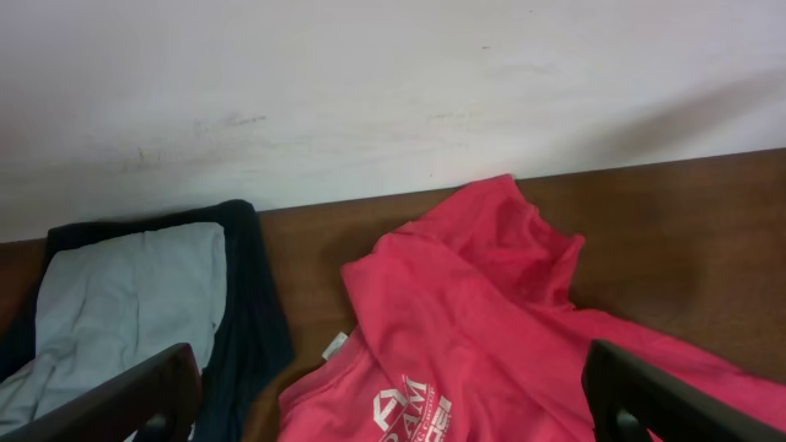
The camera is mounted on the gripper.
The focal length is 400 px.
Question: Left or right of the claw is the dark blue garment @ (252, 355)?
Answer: left

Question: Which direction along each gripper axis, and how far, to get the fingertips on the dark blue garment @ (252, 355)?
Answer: 0.150 m to the left, then 0.241 m down, then 0.245 m forward

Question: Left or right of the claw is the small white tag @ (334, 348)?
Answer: left

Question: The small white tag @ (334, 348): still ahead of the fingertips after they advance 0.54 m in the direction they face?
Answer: no

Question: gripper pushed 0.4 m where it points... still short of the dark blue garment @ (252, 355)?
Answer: no

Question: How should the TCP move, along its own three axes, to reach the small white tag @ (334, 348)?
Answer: 0.066 m to the left, then 0.251 m down, then 0.268 m forward

